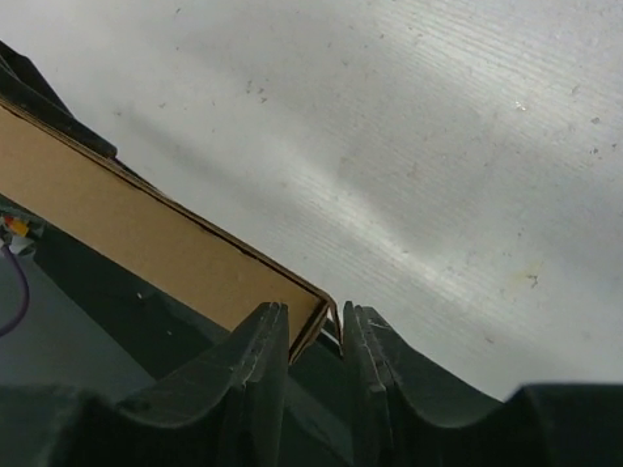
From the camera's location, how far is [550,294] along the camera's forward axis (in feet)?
1.04

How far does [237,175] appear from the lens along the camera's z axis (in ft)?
1.34

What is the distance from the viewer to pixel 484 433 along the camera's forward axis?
42mm

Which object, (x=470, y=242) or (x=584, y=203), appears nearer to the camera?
(x=584, y=203)

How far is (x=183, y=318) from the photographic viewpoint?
443 millimetres

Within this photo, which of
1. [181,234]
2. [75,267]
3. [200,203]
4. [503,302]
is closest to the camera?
[181,234]

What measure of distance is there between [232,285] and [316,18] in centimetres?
27.0

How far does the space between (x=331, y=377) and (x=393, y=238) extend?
116mm

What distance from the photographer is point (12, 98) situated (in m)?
0.18

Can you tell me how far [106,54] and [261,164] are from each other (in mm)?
190

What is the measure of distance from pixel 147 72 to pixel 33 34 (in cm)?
15.4

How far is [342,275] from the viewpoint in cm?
37.8

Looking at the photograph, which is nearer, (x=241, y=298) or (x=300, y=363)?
(x=241, y=298)

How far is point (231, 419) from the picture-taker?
72mm

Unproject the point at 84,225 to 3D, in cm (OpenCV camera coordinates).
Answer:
(-7.0, -0.2, 15.8)

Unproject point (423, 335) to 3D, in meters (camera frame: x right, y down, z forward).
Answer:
(0.077, 0.070, 0.355)

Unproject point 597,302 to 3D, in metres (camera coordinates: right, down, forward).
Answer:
(0.171, 0.042, 0.306)

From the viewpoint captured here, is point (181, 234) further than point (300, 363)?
No

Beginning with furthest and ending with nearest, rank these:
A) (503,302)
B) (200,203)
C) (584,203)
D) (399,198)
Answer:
(200,203), (399,198), (503,302), (584,203)

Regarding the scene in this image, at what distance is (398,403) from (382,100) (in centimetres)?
30.6

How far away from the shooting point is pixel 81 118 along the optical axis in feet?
1.57

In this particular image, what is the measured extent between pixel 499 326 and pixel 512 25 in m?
0.19

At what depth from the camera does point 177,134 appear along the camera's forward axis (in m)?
0.43
